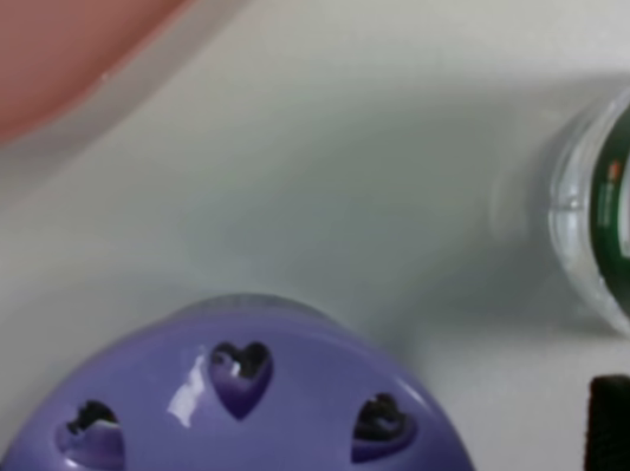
Q: How far does pixel (137, 13) lie from the point of view of this shot?
A: about 0.131 m
Q: Checking: how far is pixel (440, 70) from pixel (354, 6)?
A: about 0.019 m
Q: At what distance from the camera does pixel (440, 70) appear?
A: about 0.130 m
Q: Can you tell how far pixel (494, 313) is from the camera?
A: about 0.134 m
Q: Compute the depth of pixel (294, 120) in camera coordinates.
A: about 0.130 m
Q: Depth to pixel (157, 66), please.
A: about 0.130 m
